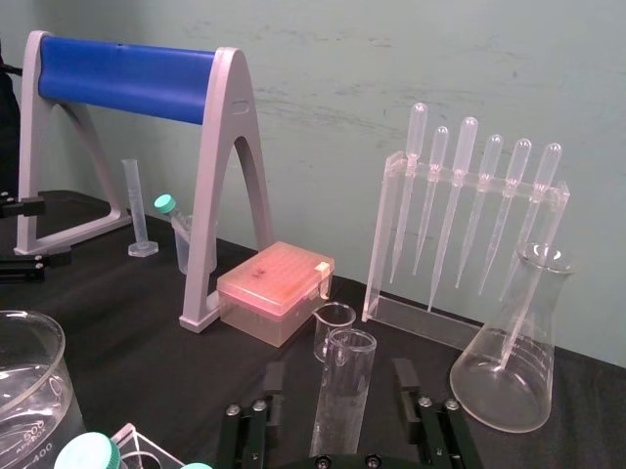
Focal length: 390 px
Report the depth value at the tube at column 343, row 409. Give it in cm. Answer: 14.6 cm
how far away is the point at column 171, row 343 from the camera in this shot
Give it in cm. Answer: 39.1 cm
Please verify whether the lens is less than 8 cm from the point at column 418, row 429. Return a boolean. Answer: False
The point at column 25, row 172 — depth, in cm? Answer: 47.3 cm
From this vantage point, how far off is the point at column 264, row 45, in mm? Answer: 731 mm
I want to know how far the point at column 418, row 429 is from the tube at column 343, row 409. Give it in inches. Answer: 1.2 in
